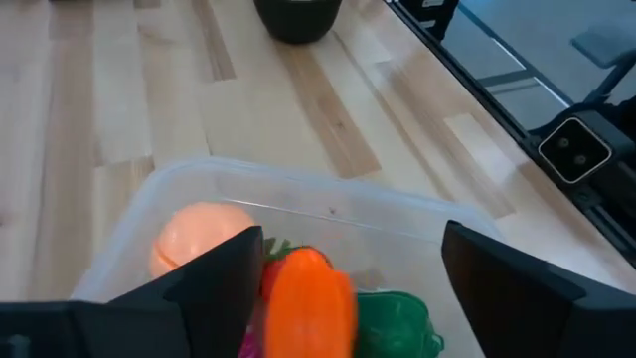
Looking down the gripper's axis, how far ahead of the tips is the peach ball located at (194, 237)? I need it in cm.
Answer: Close to 2.8 cm.
